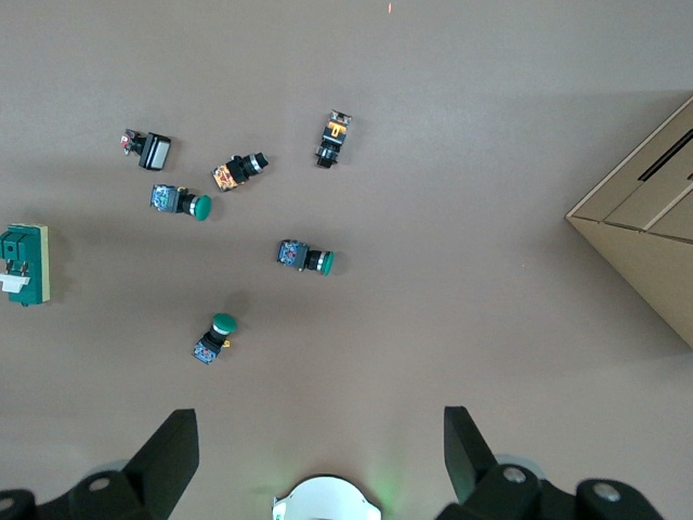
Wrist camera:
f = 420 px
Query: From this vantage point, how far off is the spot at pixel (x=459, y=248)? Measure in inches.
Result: 24.9 in
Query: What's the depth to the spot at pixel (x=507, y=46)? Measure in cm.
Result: 57.1 cm
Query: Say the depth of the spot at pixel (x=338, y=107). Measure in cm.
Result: 59.3 cm
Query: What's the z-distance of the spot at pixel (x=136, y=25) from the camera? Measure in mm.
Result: 577 mm
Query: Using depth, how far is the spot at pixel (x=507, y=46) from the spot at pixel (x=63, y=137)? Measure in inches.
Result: 25.6 in
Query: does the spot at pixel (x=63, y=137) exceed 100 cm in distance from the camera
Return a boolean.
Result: false
